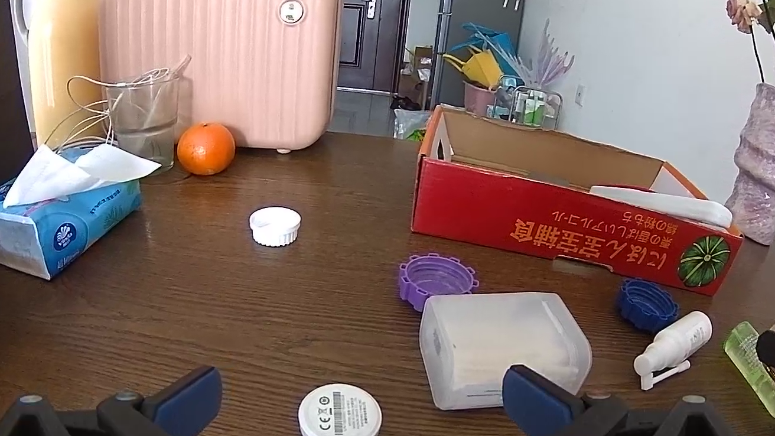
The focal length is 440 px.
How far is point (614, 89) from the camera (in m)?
1.365
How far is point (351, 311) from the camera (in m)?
0.288
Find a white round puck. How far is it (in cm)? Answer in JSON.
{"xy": [341, 420], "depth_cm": 20.3}
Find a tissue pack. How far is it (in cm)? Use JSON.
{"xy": [39, 238], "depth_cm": 25.5}
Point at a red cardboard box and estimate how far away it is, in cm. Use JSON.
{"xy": [501, 185], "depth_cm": 34.0}
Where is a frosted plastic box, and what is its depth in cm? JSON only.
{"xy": [472, 337], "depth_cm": 21.9}
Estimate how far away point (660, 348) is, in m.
0.241
